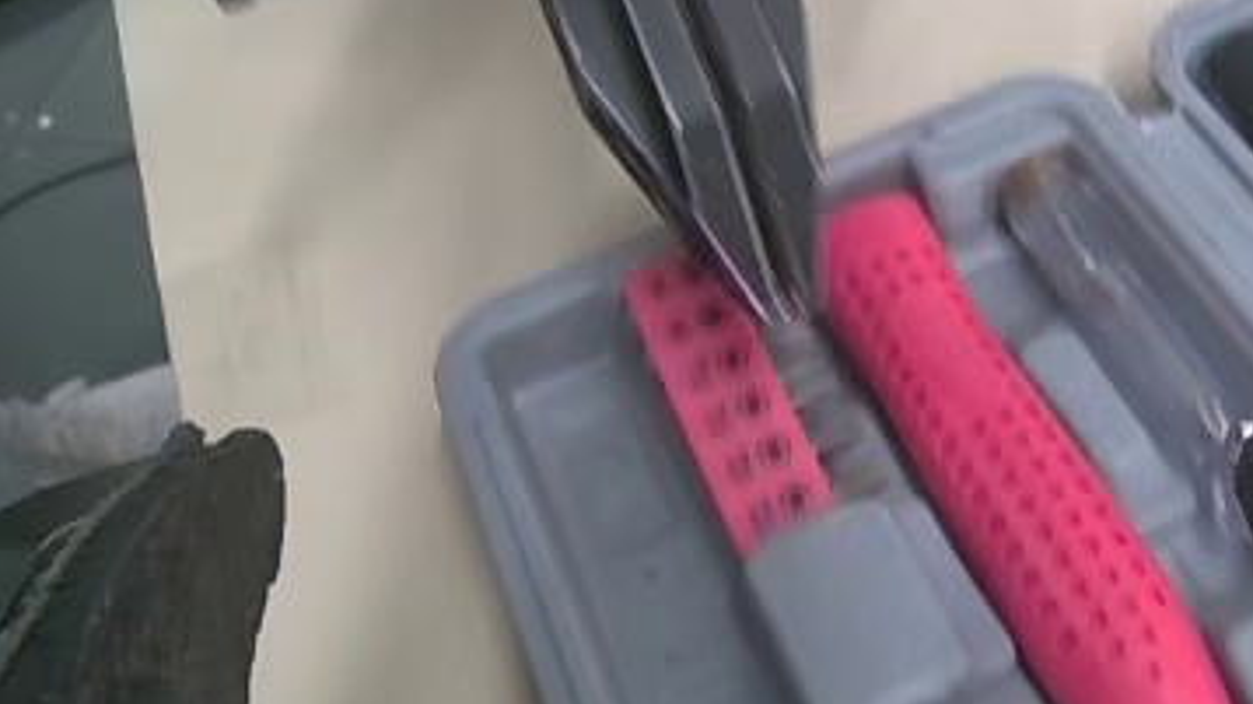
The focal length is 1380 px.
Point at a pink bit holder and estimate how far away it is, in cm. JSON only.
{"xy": [733, 404], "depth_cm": 21.2}
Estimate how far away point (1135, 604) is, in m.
0.182
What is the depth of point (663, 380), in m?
0.218
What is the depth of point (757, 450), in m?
0.209
